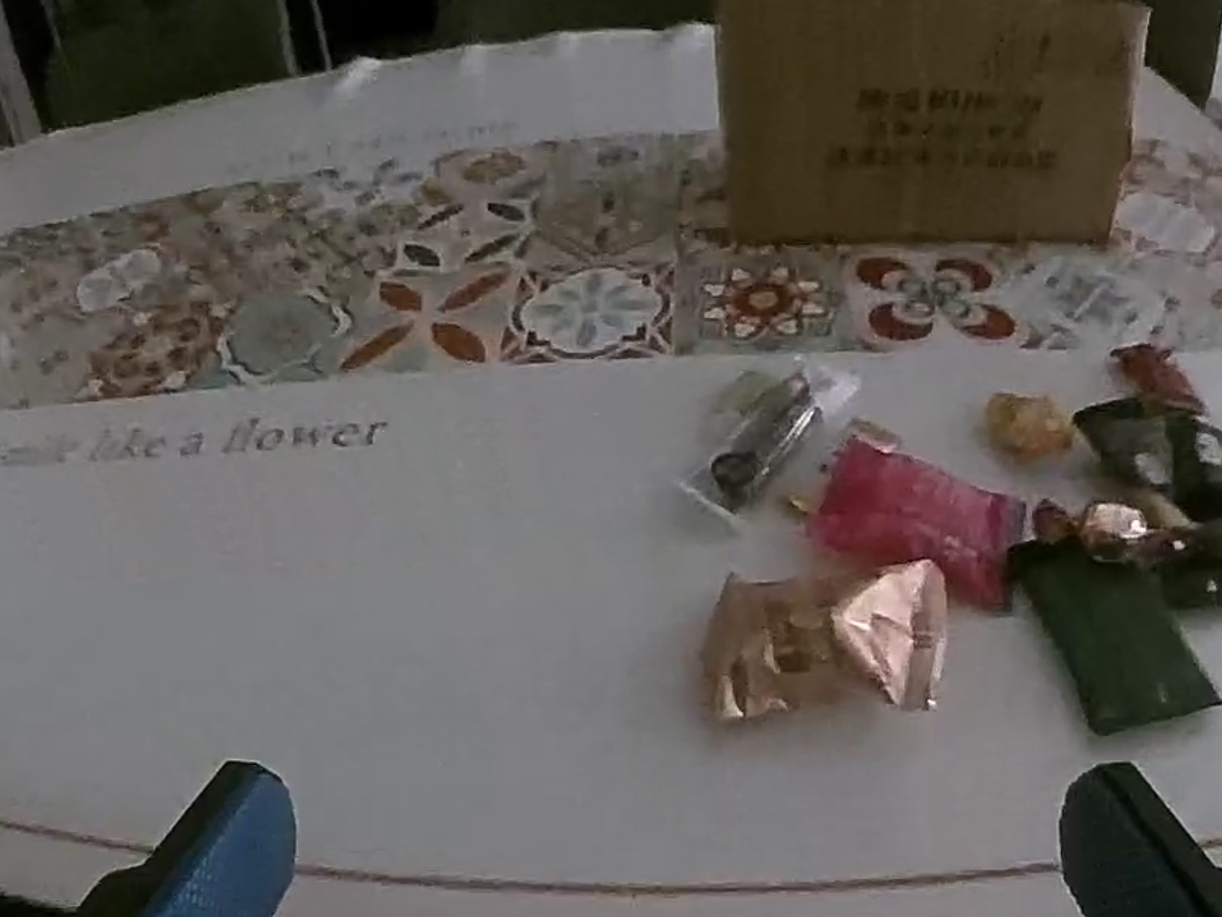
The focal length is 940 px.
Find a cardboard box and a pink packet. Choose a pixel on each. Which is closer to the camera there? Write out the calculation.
Cardboard box: pixel (895, 92), depth ≈ 45.2 cm
Pink packet: pixel (886, 510), depth ≈ 33.9 cm
Compare the depths: 33.9 < 45.2
Answer: pink packet
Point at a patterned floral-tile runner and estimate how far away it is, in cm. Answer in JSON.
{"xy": [532, 250], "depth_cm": 54.4}
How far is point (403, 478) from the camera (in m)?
0.405
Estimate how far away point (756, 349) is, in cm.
45.4
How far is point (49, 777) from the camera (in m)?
0.297
